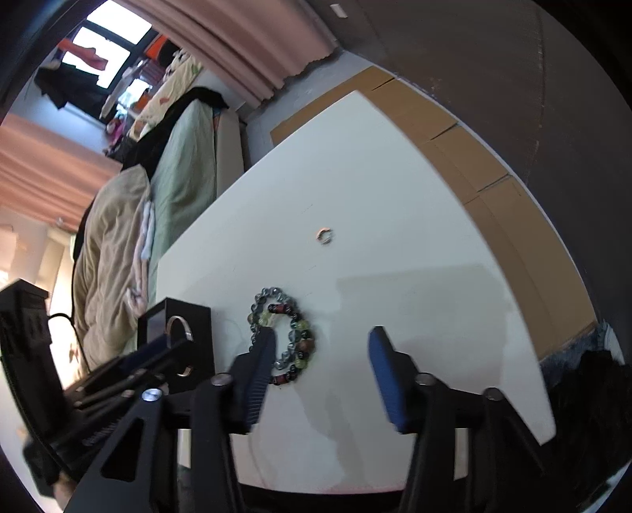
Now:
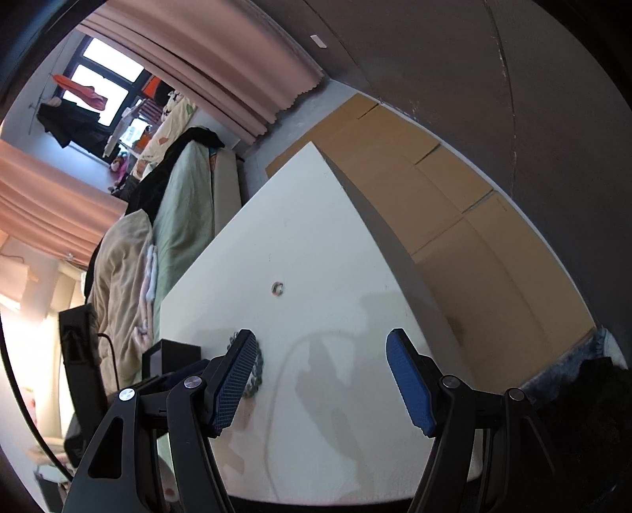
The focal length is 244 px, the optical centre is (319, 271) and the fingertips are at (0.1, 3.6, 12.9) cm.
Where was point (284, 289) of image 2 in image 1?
[333, 237]
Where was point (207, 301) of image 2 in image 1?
[220, 256]
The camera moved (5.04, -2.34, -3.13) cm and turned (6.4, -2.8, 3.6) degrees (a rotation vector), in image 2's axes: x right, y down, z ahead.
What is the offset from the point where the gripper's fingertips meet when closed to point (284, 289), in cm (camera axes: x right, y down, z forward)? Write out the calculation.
Match in image 1: (333, 237)
Lens distortion: small
Corrected for the turn = (333, 237) rotated by (-6.4, 2.8, -3.6) degrees = (344, 263)
Shift in x = 344 - 284 = 60 px
Pixels from centre = 344 - 319 = 25 px
Depth = (focal length * move right - pixels from centre * move ahead) / shift = (244 * 5.04 - 25 * (-3.13)) / 60 = (1229.76 - (-78.25)) / 60 = 1308.01 / 60 = 21.8 cm
Right of the camera = (x - centre x) * depth / focal length = (284 - 319) * 21.8 / 244 = -3.1 cm
Down from the camera = (y - centre y) * depth / focal length = (289 - 271) * 21.8 / 244 = 1.6 cm
From the fingertips = (right, down, depth) - fingertips = (-3.1, 1.6, 21.8) - (0.1, 3.6, 12.9) = (-3.2, -2.0, 8.9) cm
Would closing now pinch that exact spot? no
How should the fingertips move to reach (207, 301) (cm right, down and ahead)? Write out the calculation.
Match in image 1: (220, 256)
Lens distortion: too large to triangulate
Depth by eye ~ 31.3 cm
Right of the camera ~ -15.7 cm
Down from the camera ~ 4.2 cm
From the fingertips = (right, down, depth) - fingertips = (-15.7, 4.2, 31.3) - (0.1, 3.6, 12.9) = (-15.8, 0.6, 18.4) cm
Would closing now pinch that exact spot? no
